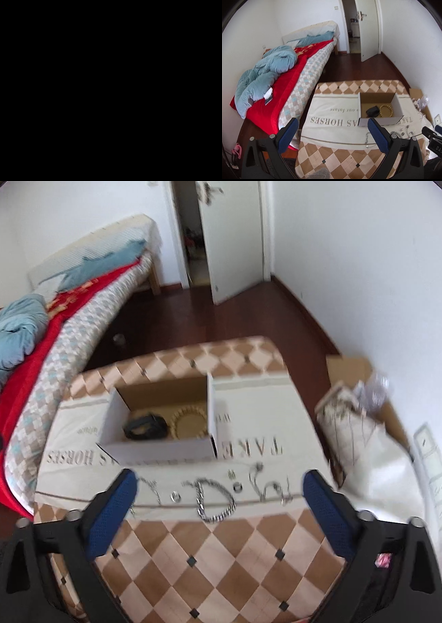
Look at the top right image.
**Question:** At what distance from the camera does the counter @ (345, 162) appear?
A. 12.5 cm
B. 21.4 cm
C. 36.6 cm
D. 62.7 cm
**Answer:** B. 21.4 cm

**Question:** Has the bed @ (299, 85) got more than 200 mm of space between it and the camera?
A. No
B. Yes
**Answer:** B. Yes

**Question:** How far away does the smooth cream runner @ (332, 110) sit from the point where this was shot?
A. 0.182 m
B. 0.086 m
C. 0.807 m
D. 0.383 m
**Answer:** D. 0.383 m

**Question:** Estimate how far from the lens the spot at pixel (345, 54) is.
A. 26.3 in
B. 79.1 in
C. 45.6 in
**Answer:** B. 79.1 in

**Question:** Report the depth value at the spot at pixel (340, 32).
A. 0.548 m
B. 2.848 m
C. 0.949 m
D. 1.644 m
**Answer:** D. 1.644 m

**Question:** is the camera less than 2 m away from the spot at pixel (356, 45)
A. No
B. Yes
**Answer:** A. No

